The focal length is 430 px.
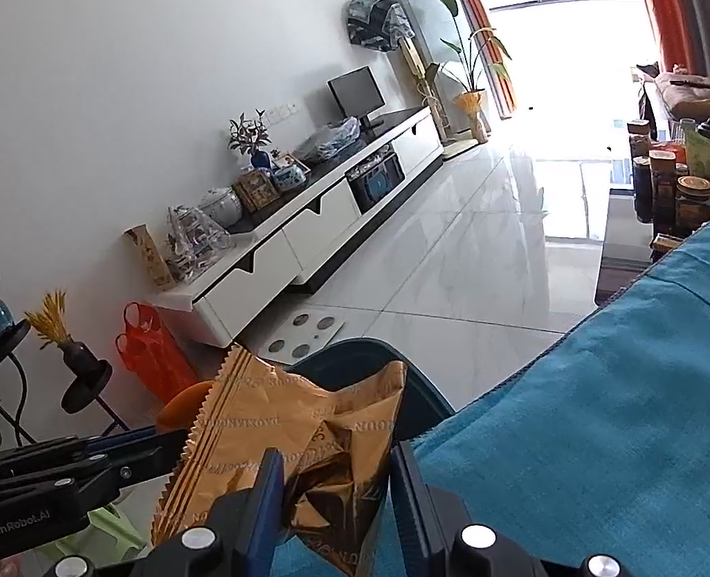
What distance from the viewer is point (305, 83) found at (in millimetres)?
2291

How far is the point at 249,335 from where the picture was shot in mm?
1796

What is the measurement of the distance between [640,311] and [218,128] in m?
2.016

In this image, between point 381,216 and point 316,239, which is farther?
point 381,216

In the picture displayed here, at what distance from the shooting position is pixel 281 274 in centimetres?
176.9

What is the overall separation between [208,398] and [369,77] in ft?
9.295

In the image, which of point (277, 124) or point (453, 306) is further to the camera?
point (277, 124)

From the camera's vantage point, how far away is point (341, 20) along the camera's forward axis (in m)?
2.506

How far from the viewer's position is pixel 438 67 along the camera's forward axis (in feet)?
9.087

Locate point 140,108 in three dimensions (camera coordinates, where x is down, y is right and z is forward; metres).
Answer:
(-0.821, -0.905, 1.567)

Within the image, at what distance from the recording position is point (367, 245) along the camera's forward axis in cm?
214.1

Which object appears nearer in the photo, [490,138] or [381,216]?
[381,216]

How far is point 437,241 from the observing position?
6.334 feet

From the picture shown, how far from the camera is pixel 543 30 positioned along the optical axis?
2.932 m

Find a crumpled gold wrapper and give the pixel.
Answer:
(310, 429)

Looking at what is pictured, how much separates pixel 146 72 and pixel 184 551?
204.2 centimetres

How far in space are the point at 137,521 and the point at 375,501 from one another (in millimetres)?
1429

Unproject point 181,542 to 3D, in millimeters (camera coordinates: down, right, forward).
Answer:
(49, -34, 68)
